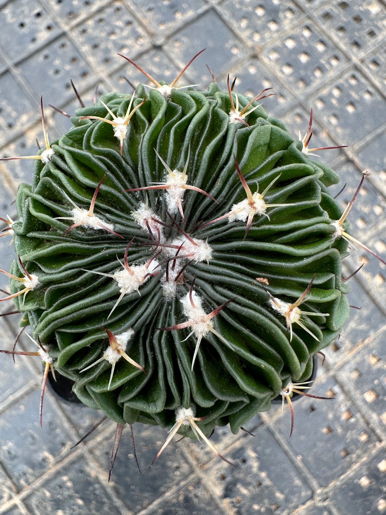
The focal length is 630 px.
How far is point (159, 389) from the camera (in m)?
0.153
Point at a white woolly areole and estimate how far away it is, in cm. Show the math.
Location: (196, 314)
Endpoints: (187, 293), (205, 335)
Size in the image = sqrt((205 - 187)^2 + (335 - 293)^2) = 46 px
Real size: about 1.0 cm
Distance from the camera = focal length * real size / size in the image = 630 * 1.0 / 46 = 13.7 cm
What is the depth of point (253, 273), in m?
0.147
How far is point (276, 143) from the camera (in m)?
0.156
